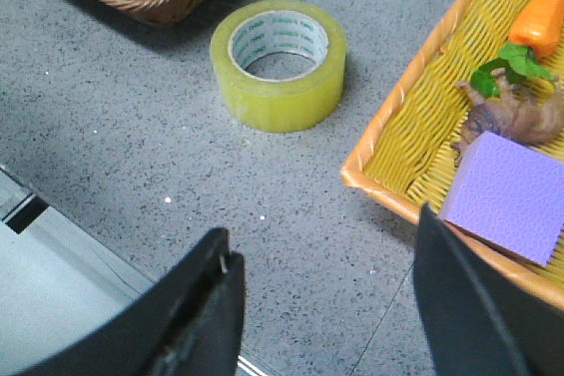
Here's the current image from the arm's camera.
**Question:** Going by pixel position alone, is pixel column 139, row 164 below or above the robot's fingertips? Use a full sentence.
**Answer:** In the frame, pixel column 139, row 164 is above the robot's fingertips.

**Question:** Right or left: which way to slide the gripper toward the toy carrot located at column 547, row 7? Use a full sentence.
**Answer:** Aligning the TCP with the toy carrot located at column 547, row 7 requires a shift to the right.

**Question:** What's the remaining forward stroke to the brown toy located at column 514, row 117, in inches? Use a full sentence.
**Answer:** Depth-wise, along the approach, the brown toy located at column 514, row 117 lies in front of the fingers by 10 in.

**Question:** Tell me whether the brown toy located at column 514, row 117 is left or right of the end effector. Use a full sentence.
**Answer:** With the gripper as reference, the brown toy located at column 514, row 117 sits to the right.

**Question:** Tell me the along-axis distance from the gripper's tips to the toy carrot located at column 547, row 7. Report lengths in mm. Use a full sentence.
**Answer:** The approach depth from the fingertips to the toy carrot located at column 547, row 7 is about 341 mm.

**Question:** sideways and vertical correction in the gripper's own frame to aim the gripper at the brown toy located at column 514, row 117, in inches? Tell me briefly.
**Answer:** The gripper should go 6 in right and 2 in down.

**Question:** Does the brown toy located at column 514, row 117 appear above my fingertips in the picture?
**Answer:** Yes.

